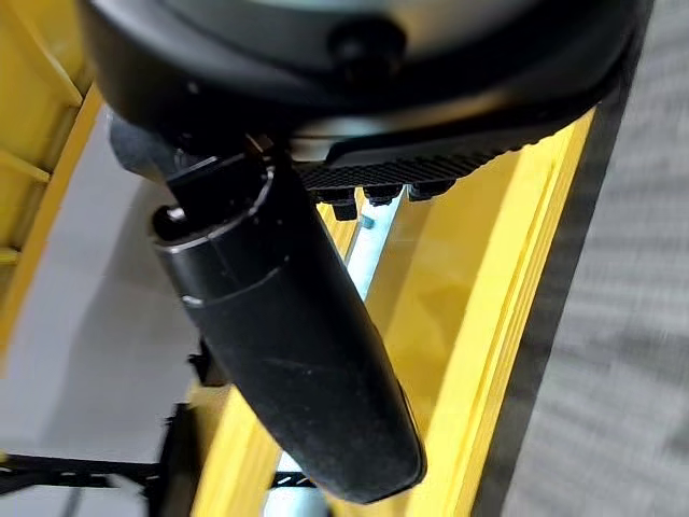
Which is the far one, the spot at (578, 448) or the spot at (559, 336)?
The spot at (559, 336)
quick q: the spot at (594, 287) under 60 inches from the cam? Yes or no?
Yes
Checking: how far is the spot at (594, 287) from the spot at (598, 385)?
Approx. 7.3 inches
